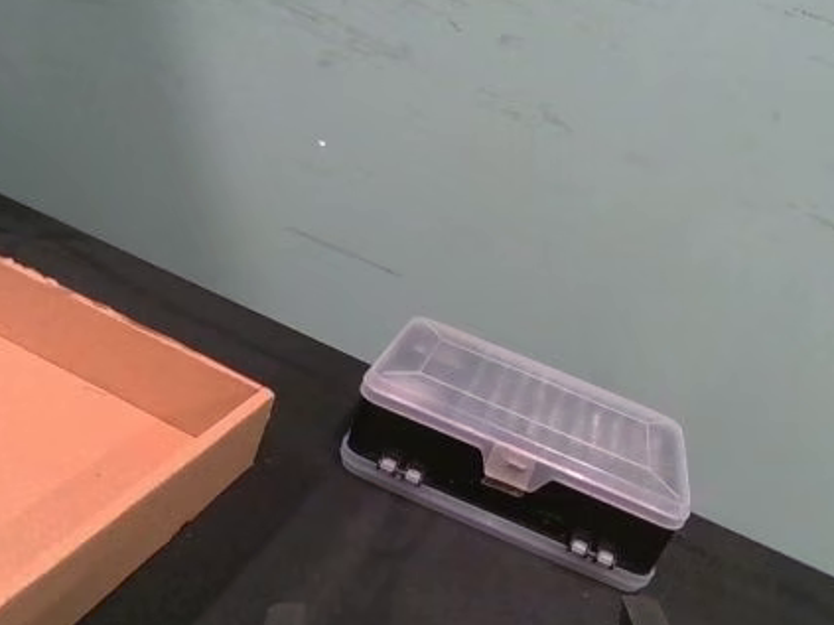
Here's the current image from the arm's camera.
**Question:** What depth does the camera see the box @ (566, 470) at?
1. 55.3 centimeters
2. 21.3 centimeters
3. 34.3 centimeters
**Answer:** 3. 34.3 centimeters

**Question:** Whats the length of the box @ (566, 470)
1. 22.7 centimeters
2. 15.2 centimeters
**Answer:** 2. 15.2 centimeters

